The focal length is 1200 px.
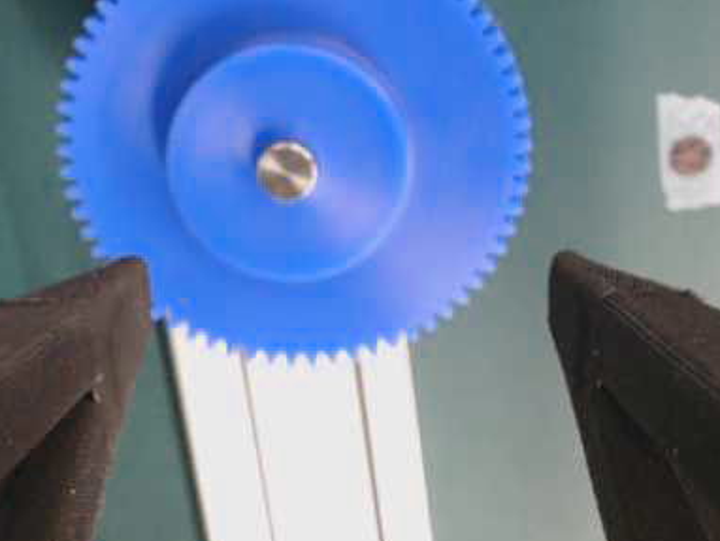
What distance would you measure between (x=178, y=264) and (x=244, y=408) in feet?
0.492

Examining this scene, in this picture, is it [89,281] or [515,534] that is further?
[515,534]

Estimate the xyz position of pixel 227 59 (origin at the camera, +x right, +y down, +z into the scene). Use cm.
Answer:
(-2.2, -3.5, 19.8)

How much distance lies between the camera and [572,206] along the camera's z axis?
34.0 cm

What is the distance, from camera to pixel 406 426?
35.9 centimetres

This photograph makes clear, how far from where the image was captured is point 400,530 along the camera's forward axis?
14.63 inches

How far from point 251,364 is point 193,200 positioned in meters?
0.152

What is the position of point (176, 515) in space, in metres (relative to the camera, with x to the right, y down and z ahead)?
(-0.058, 0.077, 0.382)

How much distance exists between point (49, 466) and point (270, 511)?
0.234m

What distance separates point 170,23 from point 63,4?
0.128m

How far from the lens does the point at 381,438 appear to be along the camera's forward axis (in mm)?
359

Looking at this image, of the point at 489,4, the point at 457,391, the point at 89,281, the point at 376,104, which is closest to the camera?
the point at 89,281

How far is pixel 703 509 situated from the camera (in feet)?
0.432

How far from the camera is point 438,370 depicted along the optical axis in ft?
1.181

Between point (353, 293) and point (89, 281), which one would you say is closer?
point (89, 281)

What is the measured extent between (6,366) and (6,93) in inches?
9.00

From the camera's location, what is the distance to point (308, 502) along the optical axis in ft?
1.205

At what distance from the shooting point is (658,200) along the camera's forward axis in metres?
0.338

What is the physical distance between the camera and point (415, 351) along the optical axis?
0.358 metres

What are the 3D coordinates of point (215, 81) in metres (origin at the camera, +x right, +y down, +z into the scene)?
(-0.024, -0.031, 0.198)

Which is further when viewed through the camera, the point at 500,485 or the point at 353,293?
the point at 500,485

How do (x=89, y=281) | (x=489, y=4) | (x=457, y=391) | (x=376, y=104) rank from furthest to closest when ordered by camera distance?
1. (x=457, y=391)
2. (x=489, y=4)
3. (x=376, y=104)
4. (x=89, y=281)
